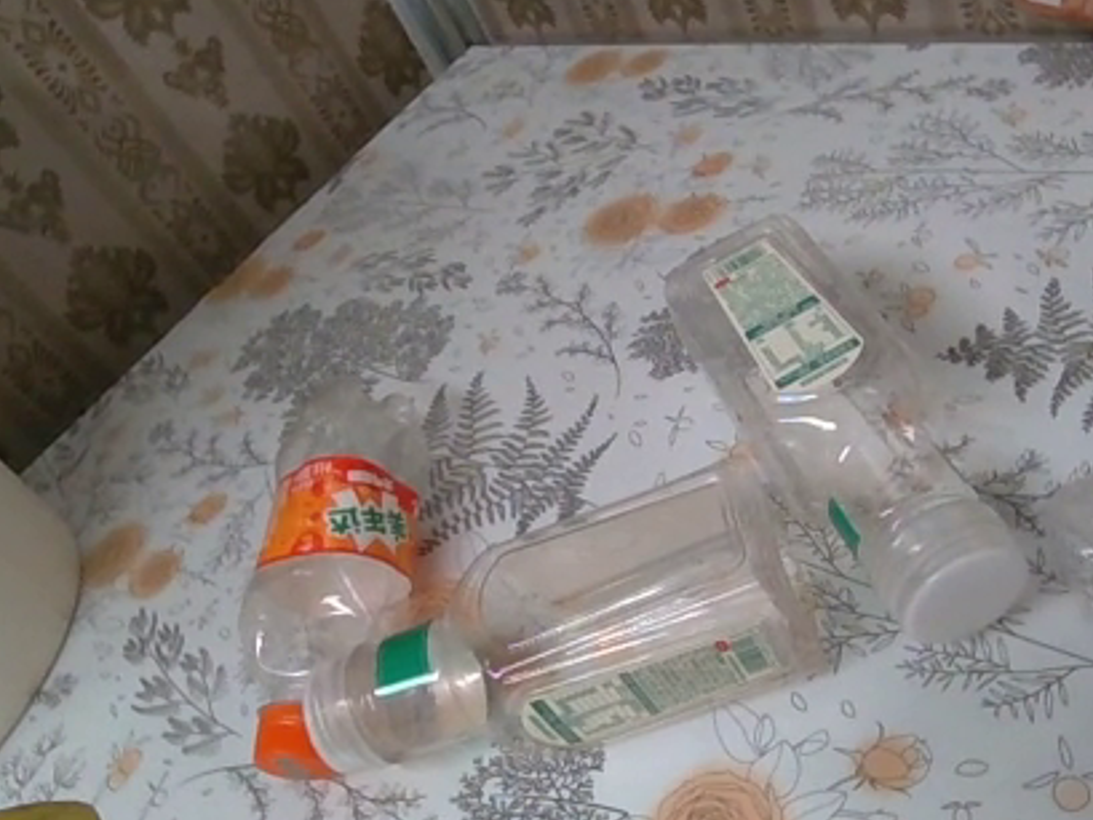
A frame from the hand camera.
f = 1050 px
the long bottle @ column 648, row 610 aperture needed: 6.3 centimetres
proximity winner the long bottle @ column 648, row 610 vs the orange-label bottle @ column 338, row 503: The long bottle
